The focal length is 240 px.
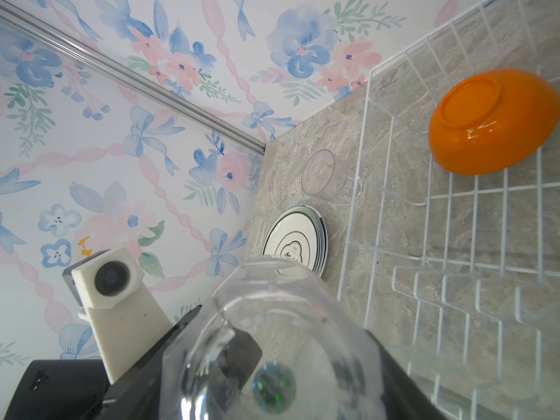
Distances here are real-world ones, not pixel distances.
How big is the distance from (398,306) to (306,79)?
1.636ft

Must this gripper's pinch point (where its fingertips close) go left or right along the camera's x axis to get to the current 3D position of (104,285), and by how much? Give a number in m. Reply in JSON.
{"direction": "left", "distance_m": 0.114}

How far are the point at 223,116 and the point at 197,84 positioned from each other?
133 mm

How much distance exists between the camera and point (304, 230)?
496mm

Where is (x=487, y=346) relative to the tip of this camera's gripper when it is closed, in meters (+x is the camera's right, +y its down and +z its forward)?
(0.225, 0.085, 0.163)

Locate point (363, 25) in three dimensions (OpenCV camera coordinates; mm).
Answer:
(153, -320, 441)

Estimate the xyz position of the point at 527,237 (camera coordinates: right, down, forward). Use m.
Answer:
(0.261, 0.027, 0.257)

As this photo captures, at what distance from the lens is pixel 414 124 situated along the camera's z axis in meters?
0.40

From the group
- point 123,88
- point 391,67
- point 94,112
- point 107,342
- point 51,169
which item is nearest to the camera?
point 107,342

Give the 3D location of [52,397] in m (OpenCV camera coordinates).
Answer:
(-0.174, 0.135, 0.172)

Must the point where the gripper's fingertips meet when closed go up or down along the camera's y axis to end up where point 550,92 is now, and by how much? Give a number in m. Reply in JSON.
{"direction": "up", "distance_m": 0.158}

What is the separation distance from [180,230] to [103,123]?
1.119 ft

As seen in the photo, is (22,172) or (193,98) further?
(193,98)

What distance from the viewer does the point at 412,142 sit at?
395mm

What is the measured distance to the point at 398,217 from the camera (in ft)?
1.24

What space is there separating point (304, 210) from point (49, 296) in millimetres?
603

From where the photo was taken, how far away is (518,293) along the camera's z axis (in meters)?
0.24

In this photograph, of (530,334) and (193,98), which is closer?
(530,334)

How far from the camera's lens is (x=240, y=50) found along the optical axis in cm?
53.8

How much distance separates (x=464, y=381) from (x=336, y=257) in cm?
23.1

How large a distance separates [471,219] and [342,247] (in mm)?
198

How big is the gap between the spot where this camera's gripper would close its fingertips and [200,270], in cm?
69.4

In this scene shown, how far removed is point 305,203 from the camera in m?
0.58

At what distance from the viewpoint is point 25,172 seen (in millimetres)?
514

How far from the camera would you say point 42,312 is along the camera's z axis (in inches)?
19.82

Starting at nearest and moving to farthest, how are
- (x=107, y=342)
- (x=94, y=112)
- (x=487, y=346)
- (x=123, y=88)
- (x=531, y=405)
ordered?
(x=107, y=342), (x=531, y=405), (x=487, y=346), (x=94, y=112), (x=123, y=88)

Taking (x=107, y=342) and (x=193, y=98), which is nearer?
(x=107, y=342)
